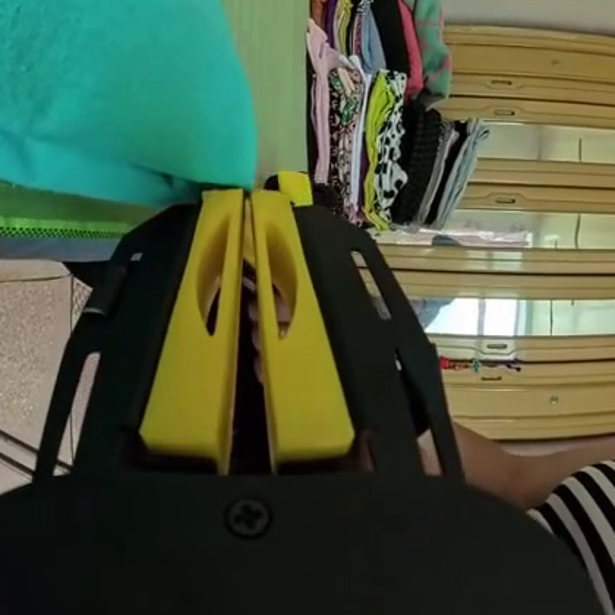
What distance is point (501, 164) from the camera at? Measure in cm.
166.8 cm.
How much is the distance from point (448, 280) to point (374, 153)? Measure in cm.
My estimate is 103.0 cm.
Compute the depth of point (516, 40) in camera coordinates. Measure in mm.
The depth is 1530 mm.
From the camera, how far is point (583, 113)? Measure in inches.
Maybe 61.3 in.
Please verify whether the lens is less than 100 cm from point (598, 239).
No
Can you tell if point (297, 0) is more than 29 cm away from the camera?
Yes
